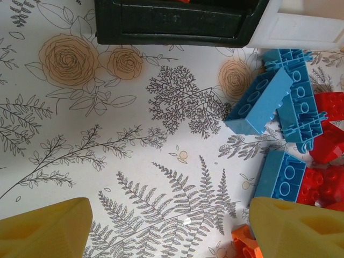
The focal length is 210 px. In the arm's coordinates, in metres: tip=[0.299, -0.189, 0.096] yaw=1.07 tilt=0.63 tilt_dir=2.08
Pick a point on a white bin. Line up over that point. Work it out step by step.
White bin: at (304, 24)
Spot straight below the gripper: (140, 179)
Offset right in the image ≈ 0.136 m
Offset up in the image ≈ 0.133 m
Image right, in the arm's axes = (cos(yaw), sin(yaw)) = (cos(1.07), sin(1.07)) = (0.480, 0.877)
Image up, in the arm's axes = (-sin(yaw), cos(yaw)) = (-0.877, 0.480)
Move = offset right × image right + offset up × image up = 0.136 × (0.480, 0.877) + 0.133 × (-0.877, 0.480) = (-0.051, 0.183) m
New position = tip + move = (0.299, -0.189) + (-0.051, 0.183) = (0.248, -0.006) m
Distance to move = √((-0.051)² + 0.183²) = 0.190 m
Lined up to begin with (within 0.02 m)? 0.190 ≥ 0.02, so no
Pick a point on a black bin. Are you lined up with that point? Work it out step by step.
Black bin: at (172, 24)
Spot straight below the gripper: (140, 179)
Offset right in the image ≈ 0.014 m
Offset up in the image ≈ 0.110 m
Image right, in the arm's axes = (cos(yaw), sin(yaw)) = (cos(1.07), sin(1.07)) = (0.480, 0.877)
Image up, in the arm's axes = (-sin(yaw), cos(yaw)) = (-0.877, 0.480)
Move = offset right × image right + offset up × image up = 0.014 × (0.480, 0.877) + 0.110 × (-0.877, 0.480) = (-0.090, 0.065) m
New position = tip + move = (0.299, -0.189) + (-0.090, 0.065) = (0.209, -0.124) m
Distance to move = √((-0.090)² + 0.065²) = 0.111 m
Lined up (within 0.02 m)? 0.111 ≥ 0.02, so no
